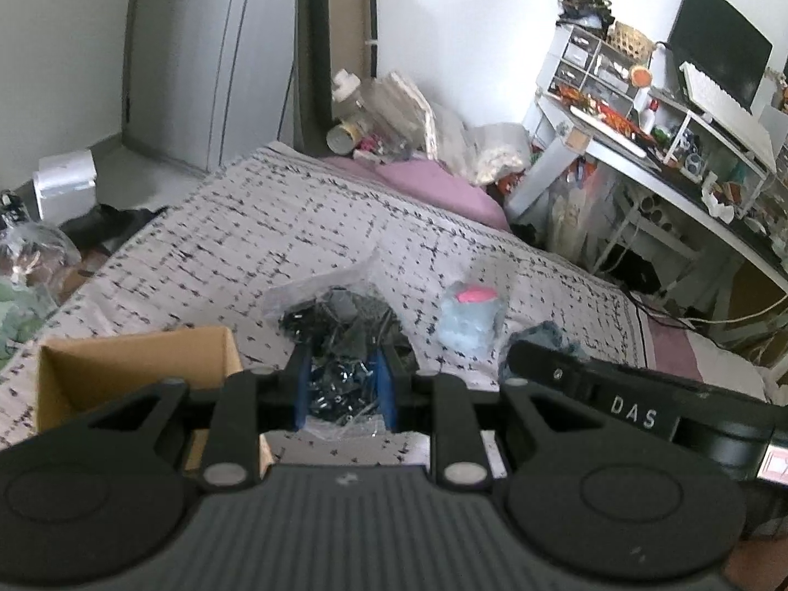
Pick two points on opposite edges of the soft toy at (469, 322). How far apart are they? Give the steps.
Actual span ≈ 8.0 cm
Edge pixels: (464, 356), (476, 285)
Apparent span = sqrt((476 - 464)^2 + (356 - 285)^2) = 72 px
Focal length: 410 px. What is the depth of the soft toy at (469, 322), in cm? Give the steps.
Distance = focal length * actual span / apparent span = 410 * 8.0 / 72 = 45.6 cm
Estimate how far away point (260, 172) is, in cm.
63.9
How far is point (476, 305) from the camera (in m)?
0.424
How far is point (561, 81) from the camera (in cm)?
78.5
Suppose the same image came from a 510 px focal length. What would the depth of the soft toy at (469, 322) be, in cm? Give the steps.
Distance = focal length * actual span / apparent span = 510 * 8.0 / 72 = 56.7 cm
